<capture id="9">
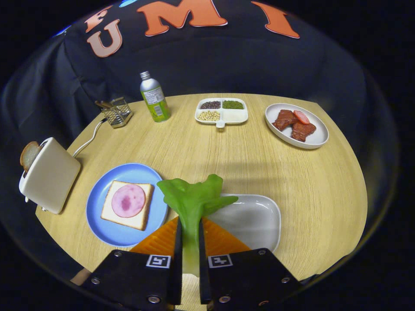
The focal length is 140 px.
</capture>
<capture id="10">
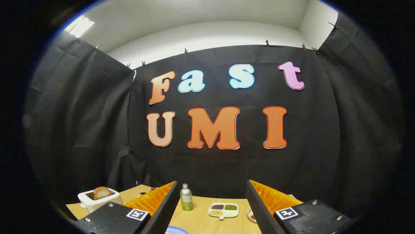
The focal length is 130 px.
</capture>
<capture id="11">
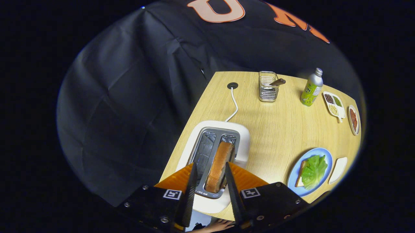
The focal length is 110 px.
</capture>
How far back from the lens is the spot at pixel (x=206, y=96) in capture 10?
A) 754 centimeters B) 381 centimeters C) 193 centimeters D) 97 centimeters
D)

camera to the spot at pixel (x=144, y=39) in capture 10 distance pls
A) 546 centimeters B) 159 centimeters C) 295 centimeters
B)

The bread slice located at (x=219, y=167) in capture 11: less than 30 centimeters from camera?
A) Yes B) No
A)

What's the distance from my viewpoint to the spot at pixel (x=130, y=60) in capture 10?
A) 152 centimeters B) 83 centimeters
A)

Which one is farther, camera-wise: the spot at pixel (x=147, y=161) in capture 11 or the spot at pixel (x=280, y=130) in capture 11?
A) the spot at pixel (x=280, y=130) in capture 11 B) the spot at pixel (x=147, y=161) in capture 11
B)

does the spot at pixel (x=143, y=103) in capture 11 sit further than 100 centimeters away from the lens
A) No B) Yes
A)

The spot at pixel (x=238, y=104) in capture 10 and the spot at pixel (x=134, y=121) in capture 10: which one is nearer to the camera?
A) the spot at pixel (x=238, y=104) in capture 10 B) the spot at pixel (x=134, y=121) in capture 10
A)

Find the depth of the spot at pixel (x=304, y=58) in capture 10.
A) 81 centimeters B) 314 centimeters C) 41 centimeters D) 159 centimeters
A)

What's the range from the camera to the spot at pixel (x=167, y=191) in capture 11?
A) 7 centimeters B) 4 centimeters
A)

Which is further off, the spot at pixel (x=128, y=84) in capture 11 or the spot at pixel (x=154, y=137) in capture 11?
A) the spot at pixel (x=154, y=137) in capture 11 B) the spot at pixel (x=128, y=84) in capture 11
A)

